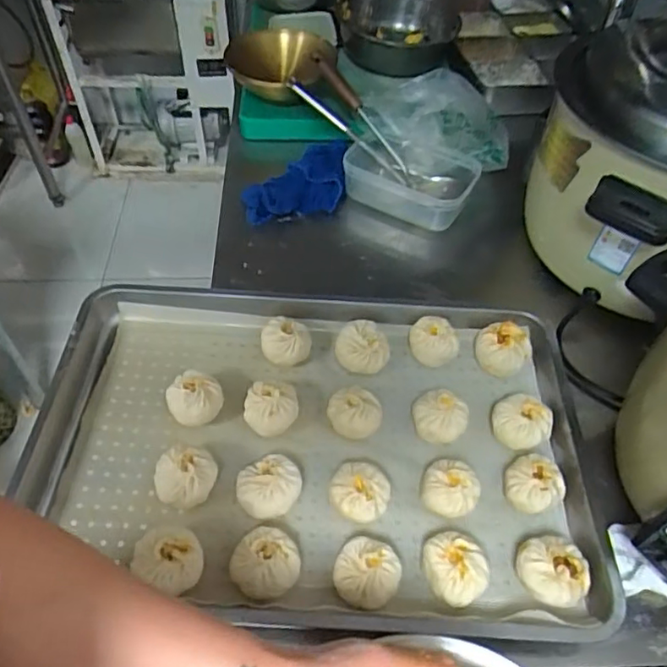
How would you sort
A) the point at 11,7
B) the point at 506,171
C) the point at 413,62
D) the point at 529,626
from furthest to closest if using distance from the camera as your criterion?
the point at 11,7 > the point at 413,62 > the point at 506,171 > the point at 529,626

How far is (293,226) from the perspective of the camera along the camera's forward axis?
900 mm

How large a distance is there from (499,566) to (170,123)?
6.662 ft

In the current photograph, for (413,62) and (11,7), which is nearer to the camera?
(413,62)

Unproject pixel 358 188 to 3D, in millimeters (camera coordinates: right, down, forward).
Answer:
(39, -229, 911)

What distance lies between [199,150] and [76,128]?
46.0 cm

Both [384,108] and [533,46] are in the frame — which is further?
[533,46]

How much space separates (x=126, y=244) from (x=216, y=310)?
5.051 ft

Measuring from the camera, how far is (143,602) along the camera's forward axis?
1.084ft

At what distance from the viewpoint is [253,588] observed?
1.685 ft

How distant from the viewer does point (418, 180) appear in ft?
3.185

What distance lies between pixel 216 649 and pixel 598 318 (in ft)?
2.141

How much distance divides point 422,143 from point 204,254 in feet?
4.244

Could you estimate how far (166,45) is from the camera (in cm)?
190.1

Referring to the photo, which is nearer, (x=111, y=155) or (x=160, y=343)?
(x=160, y=343)

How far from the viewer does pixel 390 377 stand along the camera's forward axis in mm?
716

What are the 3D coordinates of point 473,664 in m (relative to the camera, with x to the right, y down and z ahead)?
(0.110, 0.259, 0.446)

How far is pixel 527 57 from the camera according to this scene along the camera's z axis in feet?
3.807

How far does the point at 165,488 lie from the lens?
22.65 inches

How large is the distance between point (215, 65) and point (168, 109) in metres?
0.289

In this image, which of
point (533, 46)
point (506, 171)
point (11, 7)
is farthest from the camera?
point (11, 7)

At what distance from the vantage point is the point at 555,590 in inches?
20.57

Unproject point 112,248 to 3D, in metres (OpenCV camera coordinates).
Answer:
(-0.824, -0.318, 2.126)
